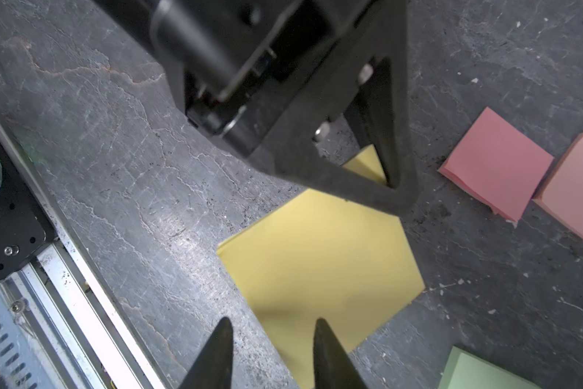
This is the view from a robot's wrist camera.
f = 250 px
1. Under the convention that brightness falls off with distance from the lens in a depth image, which object shows up more brightly, the pink page near [497, 164] or the torn yellow scrap near [323, 260]?
The torn yellow scrap
2. Suppose someone insists the pink page near [497, 164] is not closer to the camera than the torn yellow scrap near [323, 260]. Are they wrong or right?
Right
3. Looking from the camera, on which side of the pink page near [497, 164] would you fail to find the torn yellow scrap near [323, 260], left or right?
Right
4. An arm moving in from the image's right side grabs the first object it reaches horizontally. Which is it, the torn yellow scrap near [323, 260] or the pink page near [497, 164]?
The pink page
